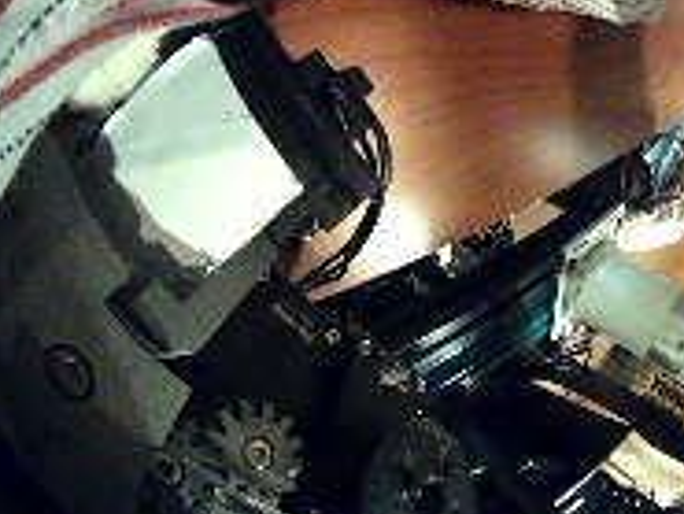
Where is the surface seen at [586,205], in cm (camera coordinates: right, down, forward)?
(29.0, -4.3, 25.2)

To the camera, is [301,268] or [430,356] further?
[430,356]

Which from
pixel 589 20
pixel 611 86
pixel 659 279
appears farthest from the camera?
pixel 659 279

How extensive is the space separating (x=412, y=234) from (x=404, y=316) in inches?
6.27

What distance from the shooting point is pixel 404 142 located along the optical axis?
93 mm

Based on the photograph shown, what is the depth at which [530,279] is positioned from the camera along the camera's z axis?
24.0cm

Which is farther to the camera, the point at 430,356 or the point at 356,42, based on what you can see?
the point at 430,356

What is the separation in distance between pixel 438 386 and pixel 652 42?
0.382 m

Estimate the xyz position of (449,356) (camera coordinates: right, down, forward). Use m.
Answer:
(0.096, 0.102, 0.264)

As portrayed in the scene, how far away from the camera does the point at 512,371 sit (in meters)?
0.327

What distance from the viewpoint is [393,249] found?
0.380 ft

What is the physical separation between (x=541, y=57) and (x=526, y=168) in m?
0.056

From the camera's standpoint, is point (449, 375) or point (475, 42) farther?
point (449, 375)

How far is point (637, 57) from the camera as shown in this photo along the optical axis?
0.084 metres

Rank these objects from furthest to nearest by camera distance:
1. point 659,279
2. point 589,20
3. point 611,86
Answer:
point 659,279 > point 611,86 > point 589,20

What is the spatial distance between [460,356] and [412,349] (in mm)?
66

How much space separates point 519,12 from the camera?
6.8 centimetres

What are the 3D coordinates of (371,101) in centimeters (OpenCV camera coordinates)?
(0.8, -5.0, 8.3)

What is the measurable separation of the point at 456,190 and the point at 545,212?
1.371 metres

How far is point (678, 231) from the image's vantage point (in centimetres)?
39.8

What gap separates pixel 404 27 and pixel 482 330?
0.878 ft

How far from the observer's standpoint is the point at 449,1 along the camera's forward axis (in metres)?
0.065

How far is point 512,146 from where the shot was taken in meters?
0.102
